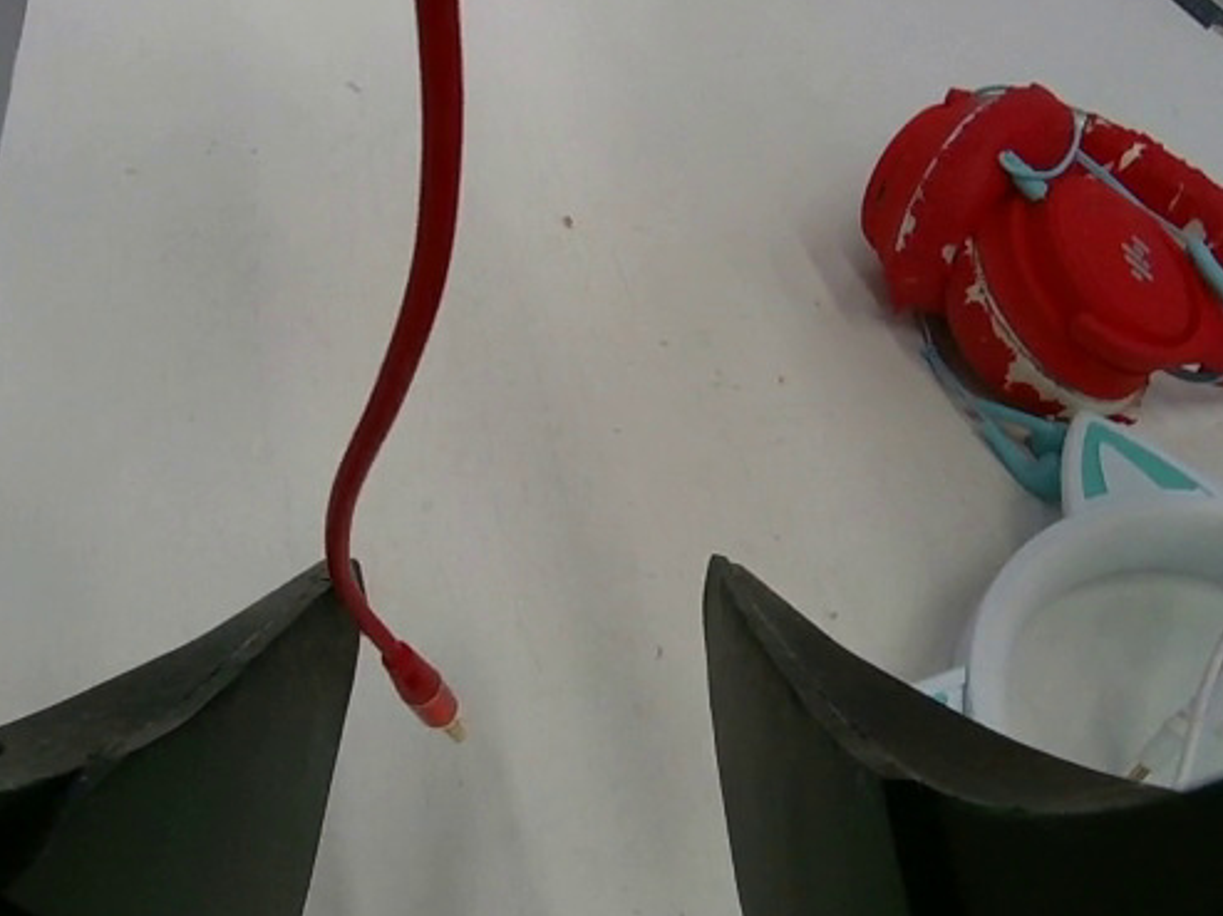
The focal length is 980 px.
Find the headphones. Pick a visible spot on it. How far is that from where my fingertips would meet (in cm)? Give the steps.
Where the fingertips would meet: at (527, 584), depth: about 14.9 cm
Headphones: at (1082, 264), depth: about 31.3 cm
Forward = object depth - fingertip depth = 31.3 - 14.9 = 16.4 cm
Right of the fingertips: about 17.3 cm
Down from the fingertips: about -8.5 cm
Total distance = sqrt(forward^2 + right^2 + down^2) = sqrt(16.4^2 + 17.3^2 + (-8.5)^2) = 25.3 cm
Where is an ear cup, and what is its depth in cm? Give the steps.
Position in the image: (941, 177)
Opposite edges: (884, 264), (1025, 87)
Apparent span = sqrt((1025 - 884)^2 + (264 - 87)^2) = 226 px
True span: about 7.6 cm
Depth = focal length * true span / apparent span = 980 * 7.6 / 226 = 33.0 cm
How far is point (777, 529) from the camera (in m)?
0.303
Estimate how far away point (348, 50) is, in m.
0.435
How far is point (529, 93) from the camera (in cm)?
43.5
